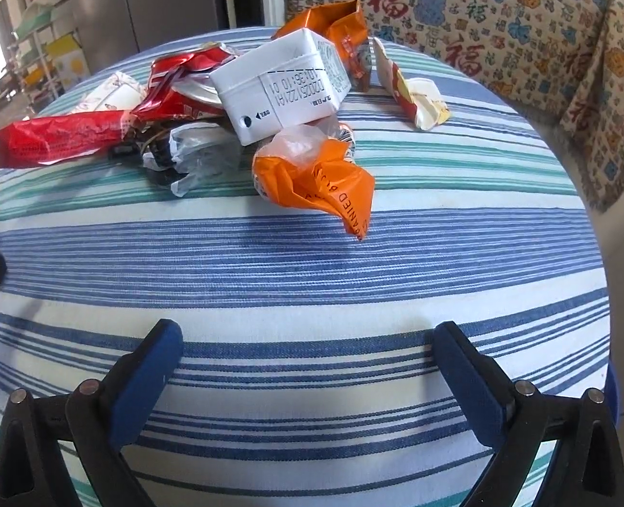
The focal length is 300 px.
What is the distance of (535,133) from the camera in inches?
8.17

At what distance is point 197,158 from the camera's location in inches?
5.25

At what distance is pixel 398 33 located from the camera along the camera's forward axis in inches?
25.02

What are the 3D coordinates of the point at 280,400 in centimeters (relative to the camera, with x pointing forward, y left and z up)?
(9.7, 1.1, -5.3)

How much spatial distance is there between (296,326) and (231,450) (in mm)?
55

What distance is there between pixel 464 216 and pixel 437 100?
5.15 inches

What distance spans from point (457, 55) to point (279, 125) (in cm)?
84.1

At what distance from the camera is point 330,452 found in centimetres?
8.6

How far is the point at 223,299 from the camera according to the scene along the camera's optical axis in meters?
0.118

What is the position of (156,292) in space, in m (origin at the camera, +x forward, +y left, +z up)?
(0.117, 0.068, -0.018)

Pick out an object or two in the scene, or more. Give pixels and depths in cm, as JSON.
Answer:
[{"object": "white carton", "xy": [280, 81], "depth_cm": 9.9}, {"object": "orange bag", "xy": [319, 182], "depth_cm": 8.9}]

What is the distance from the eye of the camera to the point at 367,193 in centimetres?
10.0

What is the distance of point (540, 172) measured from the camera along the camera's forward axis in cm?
16.9

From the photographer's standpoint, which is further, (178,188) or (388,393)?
(178,188)

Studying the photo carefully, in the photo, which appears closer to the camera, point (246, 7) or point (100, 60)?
point (246, 7)

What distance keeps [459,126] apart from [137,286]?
0.241m

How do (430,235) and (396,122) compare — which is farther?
(396,122)

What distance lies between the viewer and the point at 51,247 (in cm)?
12.5
